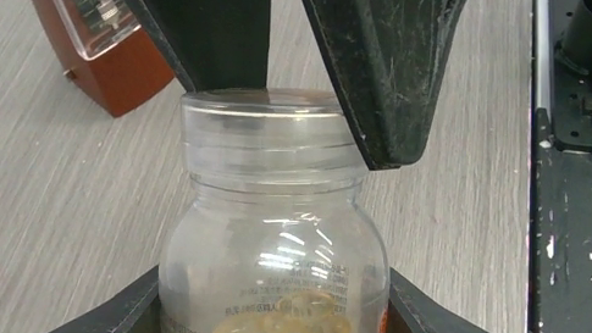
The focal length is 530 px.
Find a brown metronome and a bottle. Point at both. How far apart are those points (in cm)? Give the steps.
Brown metronome: at (117, 67), depth ≈ 46.8 cm
Bottle: at (275, 267), depth ≈ 9.7 cm
Gap in the image plane ≈ 19.8 cm
Depth gap = 46.8 − 9.7 = 37.1 cm
Total distance = √(gap in the image plane² + depth gap²) = √(19.8² + 37.1²) = 42.1 cm
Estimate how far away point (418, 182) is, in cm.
42.5
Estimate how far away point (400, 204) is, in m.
0.418
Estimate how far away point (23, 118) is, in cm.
51.5
